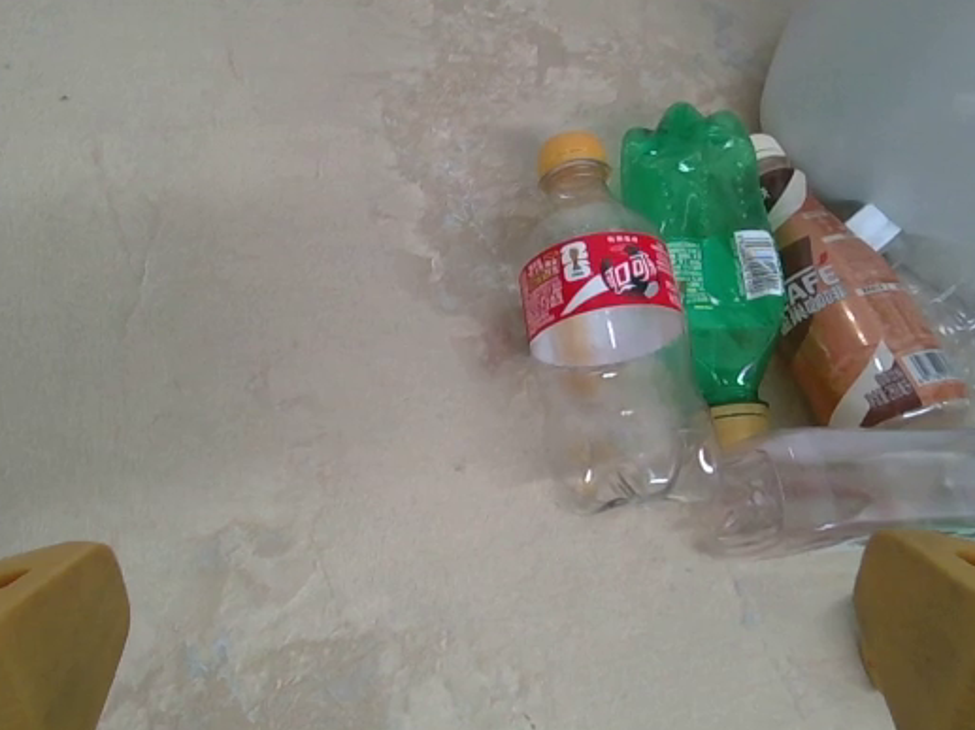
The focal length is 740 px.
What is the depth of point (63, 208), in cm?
27.5
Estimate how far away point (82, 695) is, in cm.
8.6
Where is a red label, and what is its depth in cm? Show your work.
Location: (587, 274)
Endpoints: (524, 294), (670, 266)
Size in pixels = sqrt((670 - 524)^2 + (294 - 266)^2) = 149 px
Actual size ≈ 5.7 cm
Distance from the camera = focal length * actual size / size in pixels = 740 * 5.7 / 149 = 28.3 cm
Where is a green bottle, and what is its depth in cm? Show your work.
Location: (687, 170)
Endpoints: (664, 114), (765, 366)
Size in pixels = sqrt((765 - 664)^2 + (366 - 114)^2) = 271 px
Actual size ≈ 12.4 cm
Distance from the camera = focal length * actual size / size in pixels = 740 * 12.4 / 271 = 33.9 cm
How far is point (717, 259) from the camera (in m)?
0.321
